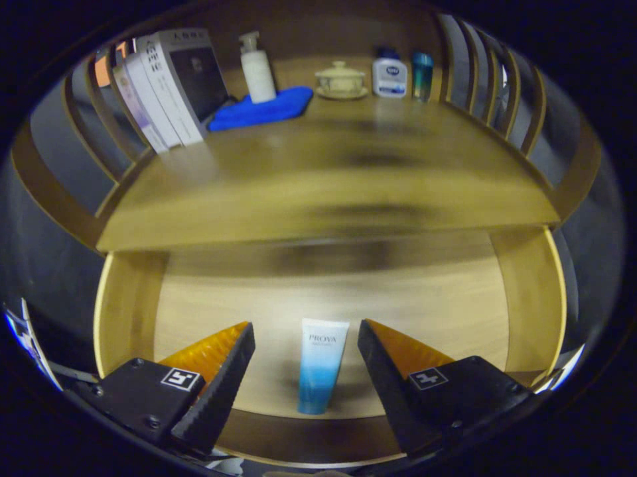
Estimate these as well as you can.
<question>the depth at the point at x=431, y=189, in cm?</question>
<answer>around 14.5 centimeters</answer>
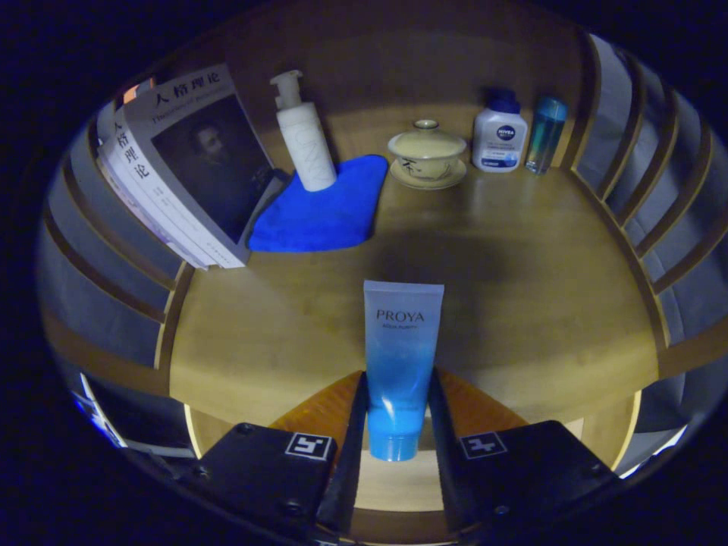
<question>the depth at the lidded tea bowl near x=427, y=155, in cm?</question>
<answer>around 19.7 centimeters</answer>
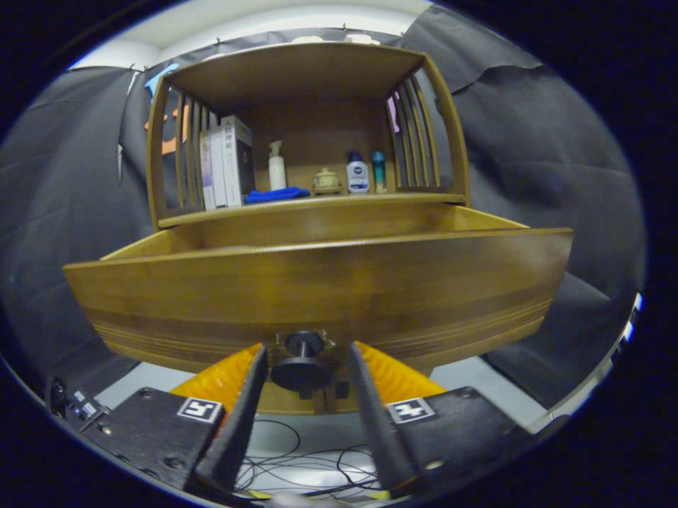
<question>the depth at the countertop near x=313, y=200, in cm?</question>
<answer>around 31.7 centimeters</answer>
